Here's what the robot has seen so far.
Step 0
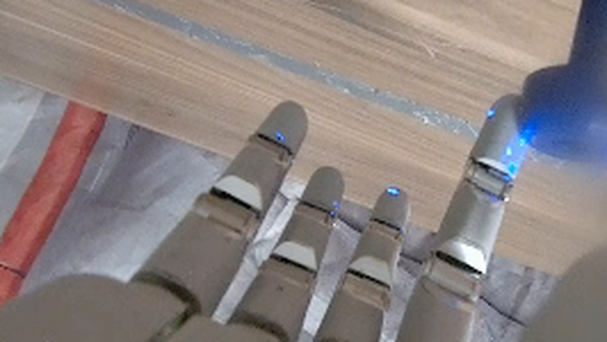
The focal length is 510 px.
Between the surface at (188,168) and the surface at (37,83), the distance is 15 cm.
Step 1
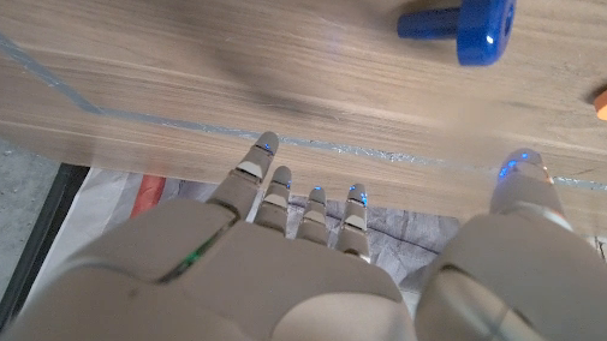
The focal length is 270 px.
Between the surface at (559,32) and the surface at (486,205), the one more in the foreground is the surface at (559,32).
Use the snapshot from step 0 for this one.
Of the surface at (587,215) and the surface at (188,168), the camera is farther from the surface at (188,168).
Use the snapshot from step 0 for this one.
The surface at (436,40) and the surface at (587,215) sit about 20 cm from each other.
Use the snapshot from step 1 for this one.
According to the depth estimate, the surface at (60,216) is 52 cm from the camera.
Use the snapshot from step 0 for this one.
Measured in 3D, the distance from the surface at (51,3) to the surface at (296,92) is 16 cm.
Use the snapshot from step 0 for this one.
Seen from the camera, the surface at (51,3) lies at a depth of 36 cm.
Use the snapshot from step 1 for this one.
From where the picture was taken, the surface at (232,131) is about 30 cm away.
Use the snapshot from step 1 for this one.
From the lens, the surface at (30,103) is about 31 cm away.
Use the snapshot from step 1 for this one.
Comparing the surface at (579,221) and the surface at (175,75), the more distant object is the surface at (579,221).
